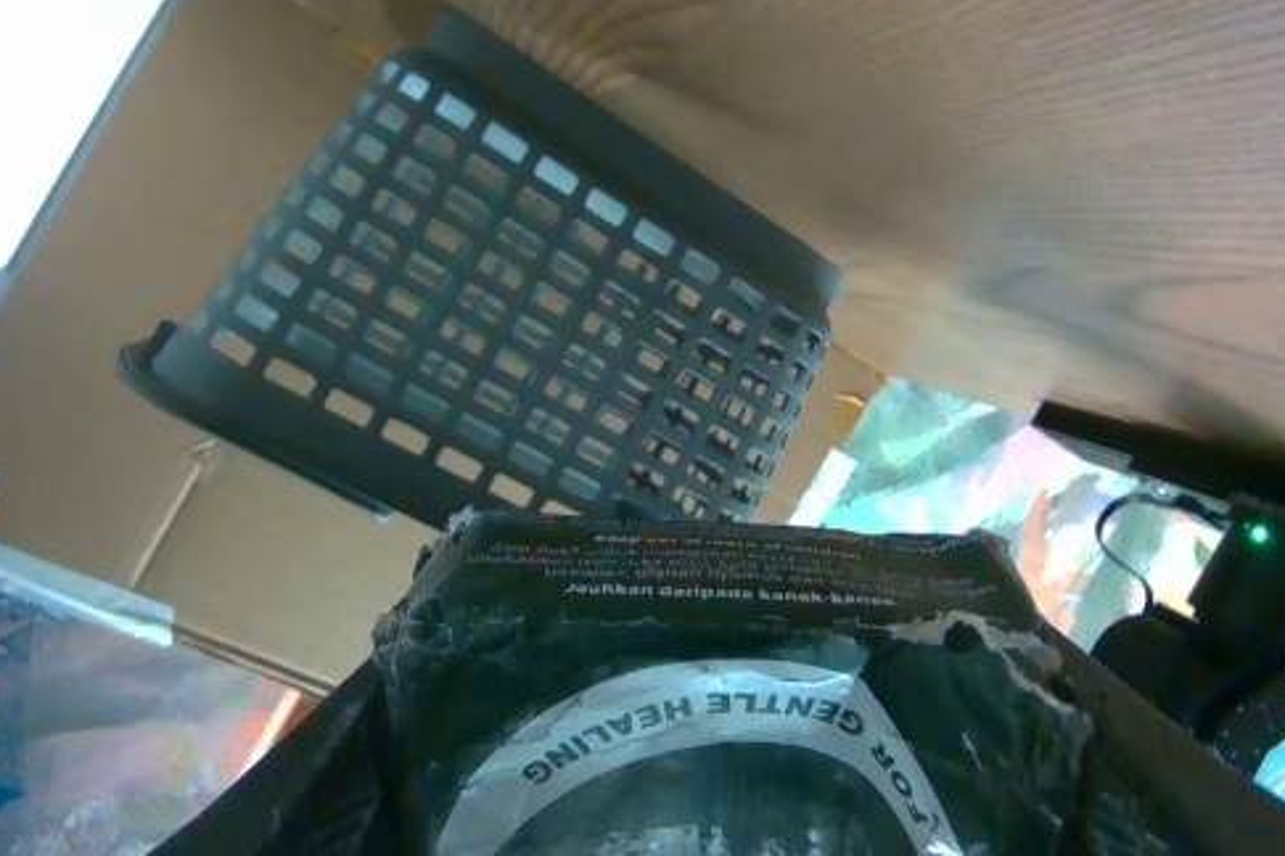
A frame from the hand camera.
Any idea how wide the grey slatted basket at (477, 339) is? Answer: 23.7 centimeters
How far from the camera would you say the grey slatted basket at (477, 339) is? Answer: 51.2 centimeters
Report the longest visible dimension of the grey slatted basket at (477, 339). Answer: 34.9 centimeters
